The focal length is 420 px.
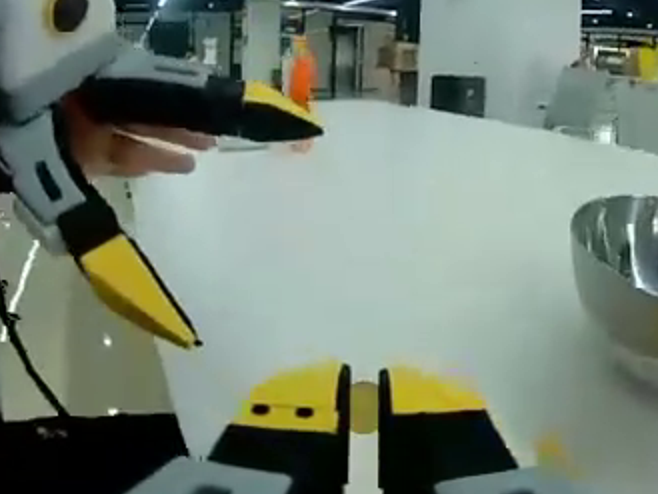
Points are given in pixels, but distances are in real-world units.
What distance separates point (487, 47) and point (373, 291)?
9.974 feet

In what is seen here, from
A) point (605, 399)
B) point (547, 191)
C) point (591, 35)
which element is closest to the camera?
point (605, 399)

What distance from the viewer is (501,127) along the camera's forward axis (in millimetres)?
1222

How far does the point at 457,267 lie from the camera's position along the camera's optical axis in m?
0.378

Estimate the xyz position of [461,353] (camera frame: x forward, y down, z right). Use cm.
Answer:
(26.6, 7.3, 8.5)

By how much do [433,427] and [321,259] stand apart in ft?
1.062

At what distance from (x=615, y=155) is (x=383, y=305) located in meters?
0.855

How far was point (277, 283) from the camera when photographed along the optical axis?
1.172 feet

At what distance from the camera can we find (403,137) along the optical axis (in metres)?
1.021

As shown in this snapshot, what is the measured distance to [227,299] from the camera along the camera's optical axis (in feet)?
1.088

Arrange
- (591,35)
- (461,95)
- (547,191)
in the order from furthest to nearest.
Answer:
(591,35) → (461,95) → (547,191)

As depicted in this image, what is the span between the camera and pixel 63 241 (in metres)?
0.141

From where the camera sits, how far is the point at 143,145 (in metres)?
0.255

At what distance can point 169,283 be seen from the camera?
0.352 m

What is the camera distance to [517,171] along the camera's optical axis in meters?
0.705

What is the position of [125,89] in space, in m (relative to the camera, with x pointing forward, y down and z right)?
(0.199, -0.080, -0.113)

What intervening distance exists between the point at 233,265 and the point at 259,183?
27.4 centimetres

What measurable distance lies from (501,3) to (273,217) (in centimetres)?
293.8

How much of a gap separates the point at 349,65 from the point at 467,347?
572.3 cm

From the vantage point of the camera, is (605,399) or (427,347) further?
(427,347)

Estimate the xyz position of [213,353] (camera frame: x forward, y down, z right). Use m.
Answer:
(0.270, 0.073, -0.077)

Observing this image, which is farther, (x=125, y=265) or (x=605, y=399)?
(x=605, y=399)

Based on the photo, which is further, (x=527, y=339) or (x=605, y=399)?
(x=527, y=339)
